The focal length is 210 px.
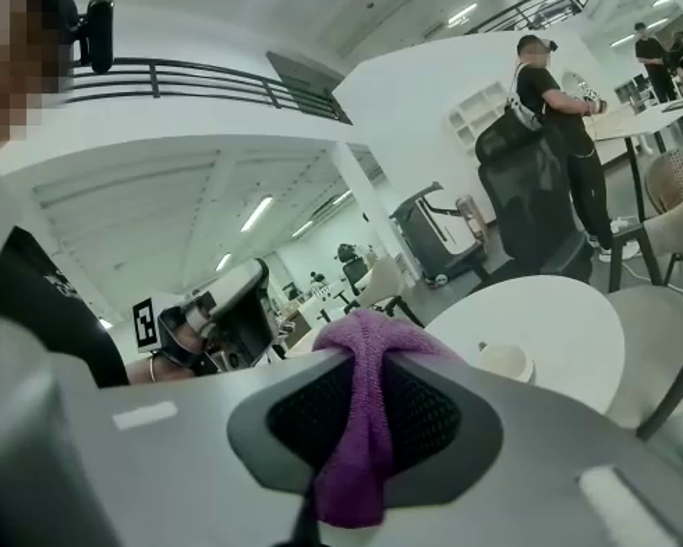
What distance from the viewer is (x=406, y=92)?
2549mm

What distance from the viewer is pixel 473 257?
102.1cm

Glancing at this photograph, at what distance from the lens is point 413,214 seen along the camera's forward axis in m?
2.230

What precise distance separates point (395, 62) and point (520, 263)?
373.5cm

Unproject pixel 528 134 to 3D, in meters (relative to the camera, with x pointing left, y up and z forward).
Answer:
(-0.795, 0.583, 0.569)

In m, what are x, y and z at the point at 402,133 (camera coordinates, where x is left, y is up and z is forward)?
(-0.953, 2.306, 2.918)

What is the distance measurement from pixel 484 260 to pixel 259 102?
345.7 cm

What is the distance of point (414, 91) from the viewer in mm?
2466

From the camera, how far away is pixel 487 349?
0.319 meters

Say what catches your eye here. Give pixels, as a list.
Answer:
- purple cloth (361,434)

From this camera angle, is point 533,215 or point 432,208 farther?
point 432,208

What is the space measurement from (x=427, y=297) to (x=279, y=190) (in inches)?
133.61

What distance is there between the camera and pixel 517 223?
33.17 inches

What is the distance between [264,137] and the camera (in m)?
1.900

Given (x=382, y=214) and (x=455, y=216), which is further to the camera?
(x=382, y=214)

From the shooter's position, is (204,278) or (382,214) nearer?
(382,214)

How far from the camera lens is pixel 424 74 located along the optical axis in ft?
7.382

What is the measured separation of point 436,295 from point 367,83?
3694 mm
